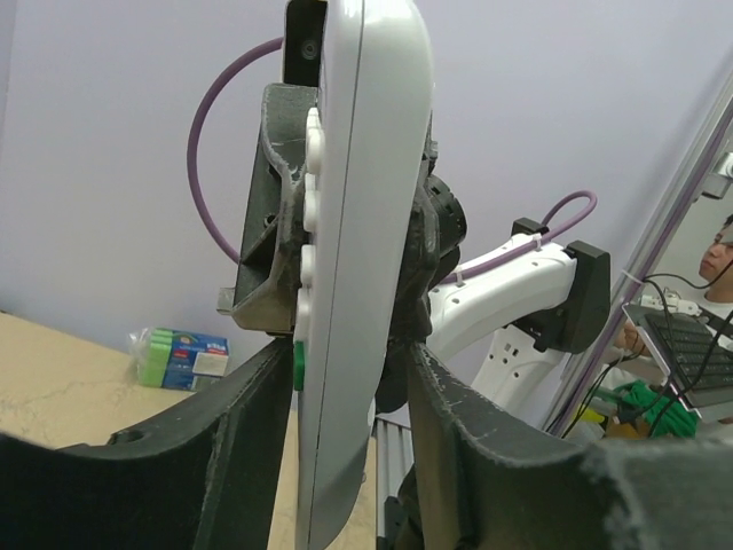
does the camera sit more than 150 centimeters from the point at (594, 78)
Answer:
No.
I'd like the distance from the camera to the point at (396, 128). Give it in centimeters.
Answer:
Maybe 8.0 centimeters.
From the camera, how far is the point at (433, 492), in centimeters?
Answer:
7.6 centimeters.
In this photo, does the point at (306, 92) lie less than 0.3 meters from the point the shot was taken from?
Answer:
Yes.
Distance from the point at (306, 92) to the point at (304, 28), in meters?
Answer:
Around 0.039 meters, point to point.
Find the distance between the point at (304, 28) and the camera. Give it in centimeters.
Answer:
Depth: 20.0 centimeters.
